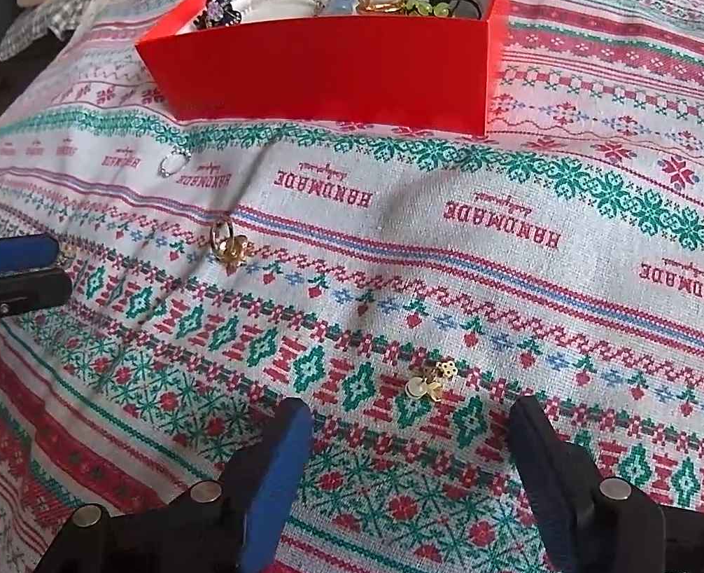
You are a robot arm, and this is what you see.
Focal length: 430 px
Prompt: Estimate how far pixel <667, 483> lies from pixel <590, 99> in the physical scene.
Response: Straight line: 163 millimetres.

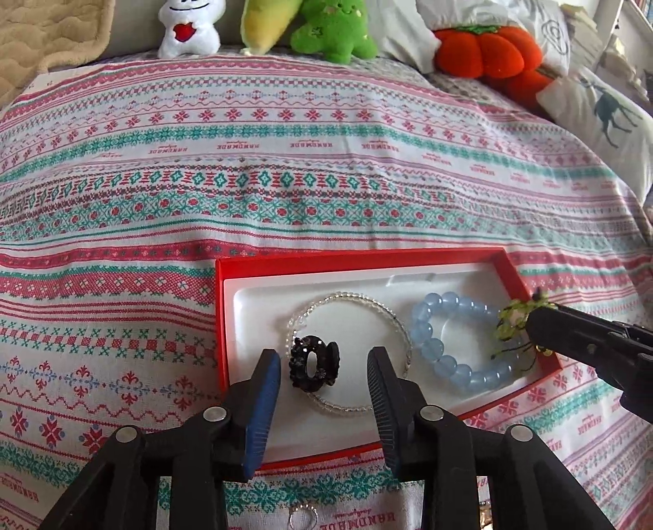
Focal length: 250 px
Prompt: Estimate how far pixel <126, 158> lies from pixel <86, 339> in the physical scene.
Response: Straight line: 178 millimetres.

